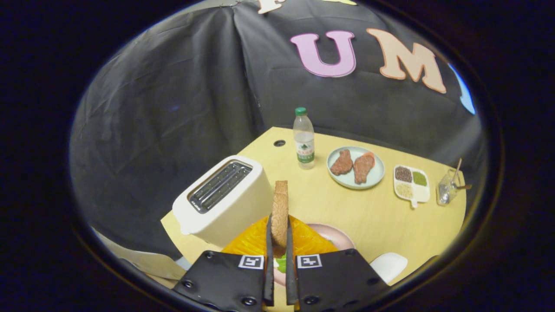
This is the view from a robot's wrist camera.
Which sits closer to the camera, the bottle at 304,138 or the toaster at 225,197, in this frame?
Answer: The toaster
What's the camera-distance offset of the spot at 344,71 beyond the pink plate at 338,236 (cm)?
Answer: About 17.0 cm
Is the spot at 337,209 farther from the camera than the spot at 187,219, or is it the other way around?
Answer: The spot at 337,209
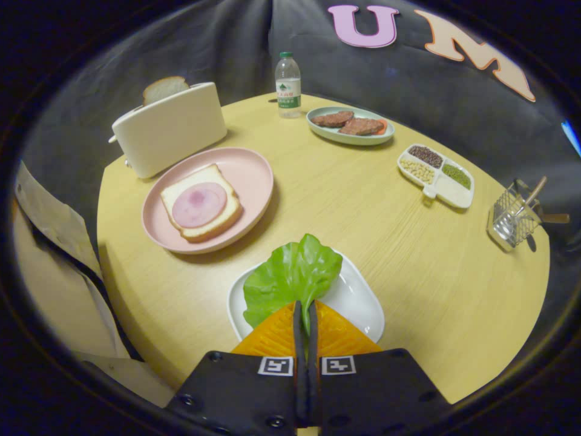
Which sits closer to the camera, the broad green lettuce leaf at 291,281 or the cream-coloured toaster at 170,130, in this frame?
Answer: The broad green lettuce leaf
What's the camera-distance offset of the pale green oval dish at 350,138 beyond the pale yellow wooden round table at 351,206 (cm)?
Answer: About 6.1 cm
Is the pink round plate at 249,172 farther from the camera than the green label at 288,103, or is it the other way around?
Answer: The green label
